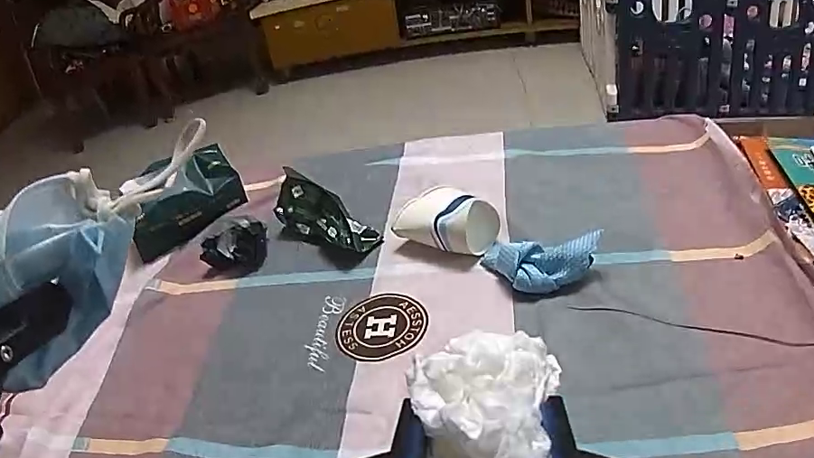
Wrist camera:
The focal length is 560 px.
(1) Camera-relative depth: does the white tissue wad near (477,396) move closer or farther to get to the paper cup?
Options: closer | farther
Solution: farther
(2) Would the paper cup turn out narrow enough for fingers spreading to 70mm?
Options: Yes | No
Solution: No
(3) The white tissue wad won't move. To reach it, does the paper cup go up or down in the image?
Options: down | up
Solution: down
